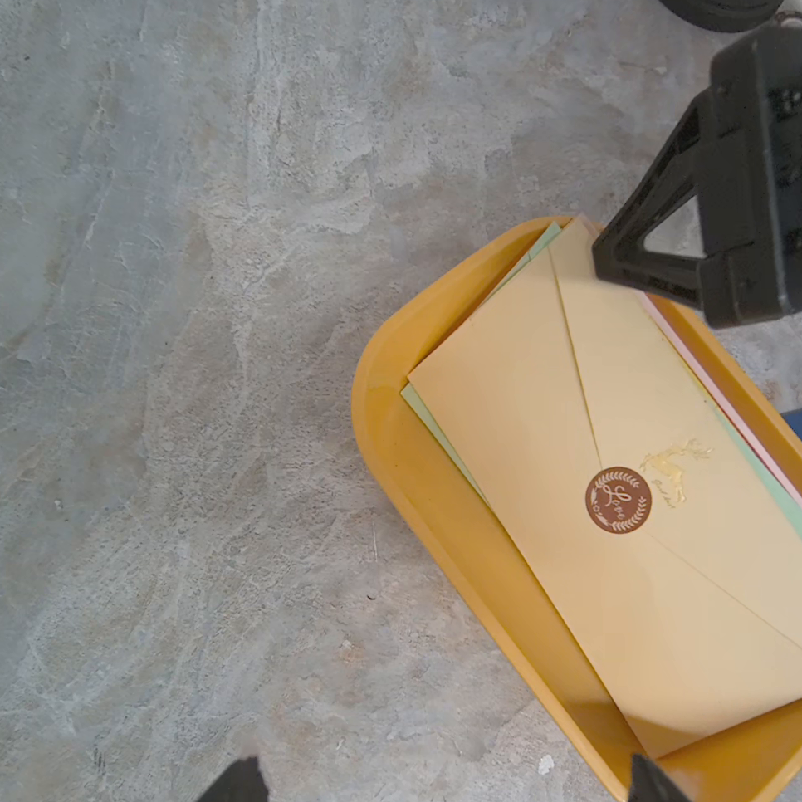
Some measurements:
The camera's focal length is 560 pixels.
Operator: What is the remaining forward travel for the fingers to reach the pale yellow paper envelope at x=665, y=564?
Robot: about 5.9 inches
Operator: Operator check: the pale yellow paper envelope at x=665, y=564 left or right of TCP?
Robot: right
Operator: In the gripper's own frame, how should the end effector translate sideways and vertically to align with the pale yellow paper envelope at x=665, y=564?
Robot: right by 4.0 inches, down by 2.7 inches
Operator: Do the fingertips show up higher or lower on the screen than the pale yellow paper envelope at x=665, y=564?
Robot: lower
